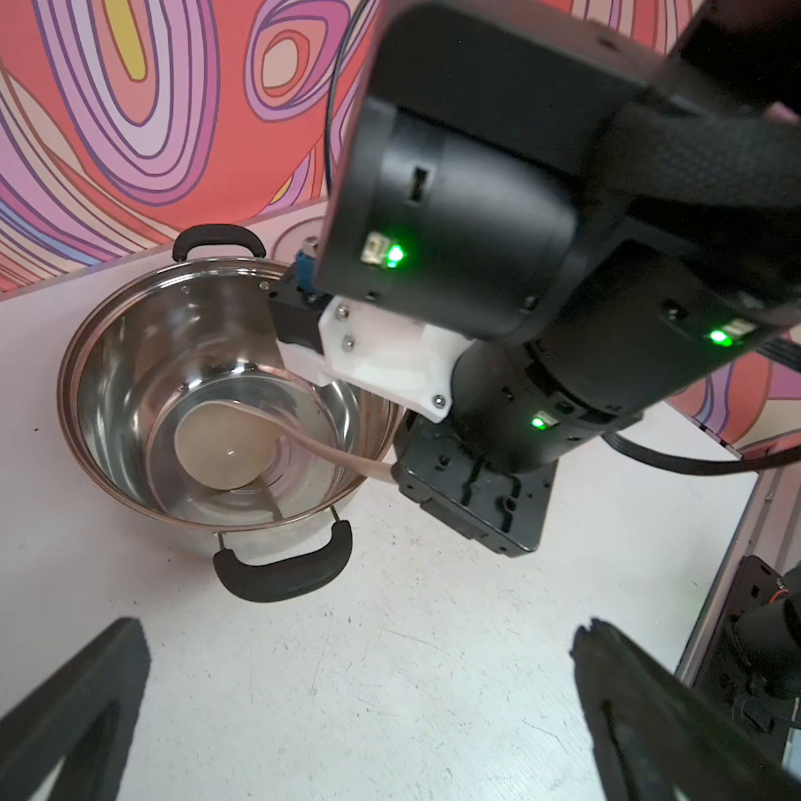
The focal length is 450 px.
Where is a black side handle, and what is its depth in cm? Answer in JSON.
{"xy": [215, 231], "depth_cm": 44.2}
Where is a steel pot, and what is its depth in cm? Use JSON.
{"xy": [175, 343], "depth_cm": 42.1}
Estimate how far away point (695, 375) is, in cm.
12.6
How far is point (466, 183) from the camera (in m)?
0.093
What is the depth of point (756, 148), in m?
0.080
